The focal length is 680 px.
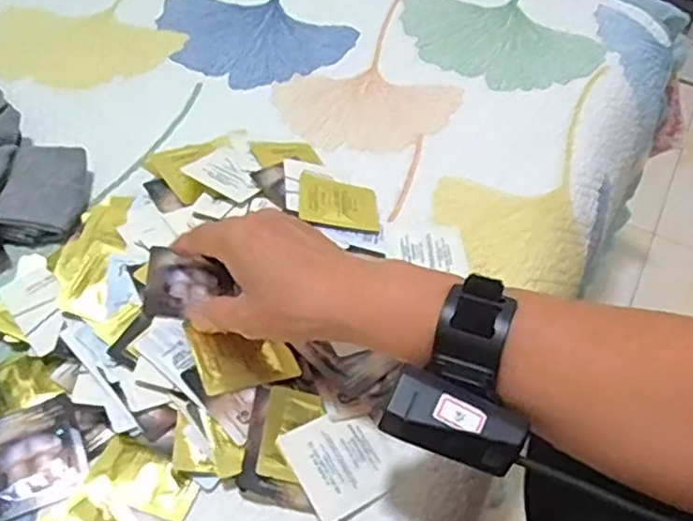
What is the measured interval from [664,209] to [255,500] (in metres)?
1.01

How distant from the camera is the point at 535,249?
547 mm

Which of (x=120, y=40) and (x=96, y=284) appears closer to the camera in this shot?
(x=96, y=284)

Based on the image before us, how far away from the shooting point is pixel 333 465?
0.41 metres

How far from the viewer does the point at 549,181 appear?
0.59 metres

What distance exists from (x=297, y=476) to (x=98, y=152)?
350 millimetres

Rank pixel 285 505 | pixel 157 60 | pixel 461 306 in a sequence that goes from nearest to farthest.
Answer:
pixel 461 306 → pixel 285 505 → pixel 157 60

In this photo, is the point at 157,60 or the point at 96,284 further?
the point at 157,60

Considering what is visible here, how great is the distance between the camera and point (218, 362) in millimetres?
436

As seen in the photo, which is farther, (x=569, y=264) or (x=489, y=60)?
(x=489, y=60)

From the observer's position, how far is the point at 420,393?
0.34 metres

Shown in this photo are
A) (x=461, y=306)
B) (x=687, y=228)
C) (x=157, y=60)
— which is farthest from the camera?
(x=687, y=228)

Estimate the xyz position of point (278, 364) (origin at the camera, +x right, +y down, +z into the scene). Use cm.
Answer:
(-4.5, 6.9, 45.0)

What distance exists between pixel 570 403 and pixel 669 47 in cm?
60.1

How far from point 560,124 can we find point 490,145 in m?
0.08

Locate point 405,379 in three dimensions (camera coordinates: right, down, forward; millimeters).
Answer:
(30, 60, 342)

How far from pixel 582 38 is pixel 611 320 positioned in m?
0.48

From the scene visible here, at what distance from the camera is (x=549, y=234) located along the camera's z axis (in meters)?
0.57

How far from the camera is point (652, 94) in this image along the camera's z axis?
75.1 cm

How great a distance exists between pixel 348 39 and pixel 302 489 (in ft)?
1.59

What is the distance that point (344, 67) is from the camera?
2.257ft

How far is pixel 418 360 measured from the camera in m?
0.36

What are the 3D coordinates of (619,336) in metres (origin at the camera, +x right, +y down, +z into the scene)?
(0.136, 0.038, 0.337)
